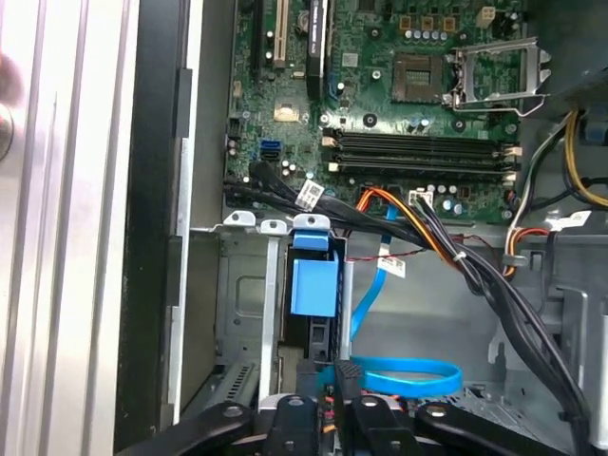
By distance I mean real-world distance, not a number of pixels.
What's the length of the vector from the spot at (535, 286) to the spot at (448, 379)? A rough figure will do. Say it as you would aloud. thirteen centimetres
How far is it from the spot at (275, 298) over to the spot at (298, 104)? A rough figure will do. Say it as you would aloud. twenty centimetres
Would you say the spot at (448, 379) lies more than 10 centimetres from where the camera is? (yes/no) yes
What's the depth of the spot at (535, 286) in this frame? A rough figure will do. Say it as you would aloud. twenty-six centimetres
